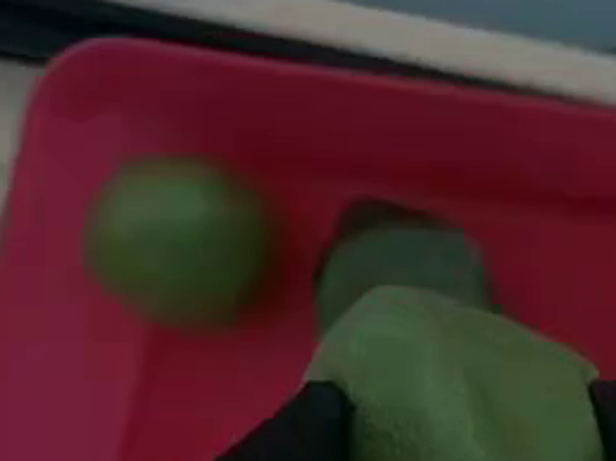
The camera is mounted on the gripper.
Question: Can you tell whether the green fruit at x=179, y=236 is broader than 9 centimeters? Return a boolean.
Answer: false

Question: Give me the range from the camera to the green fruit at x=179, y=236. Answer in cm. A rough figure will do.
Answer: 18 centimeters

